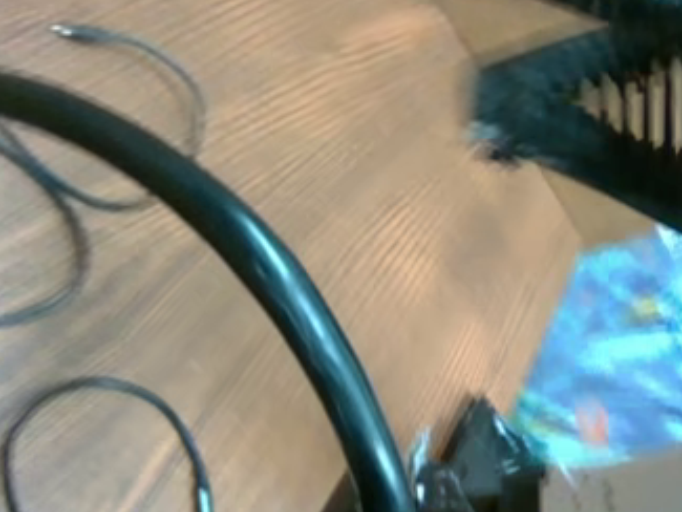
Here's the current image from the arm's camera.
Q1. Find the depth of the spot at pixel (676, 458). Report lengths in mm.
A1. 340 millimeters

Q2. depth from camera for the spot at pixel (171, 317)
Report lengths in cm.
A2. 49.8 centimeters

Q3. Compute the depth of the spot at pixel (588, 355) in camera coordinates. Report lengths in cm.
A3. 108.7 centimeters

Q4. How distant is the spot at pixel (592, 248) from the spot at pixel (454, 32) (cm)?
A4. 37.7 centimeters

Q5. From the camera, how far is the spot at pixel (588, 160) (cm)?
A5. 12.9 centimeters

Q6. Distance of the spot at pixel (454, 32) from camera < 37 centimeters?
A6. no

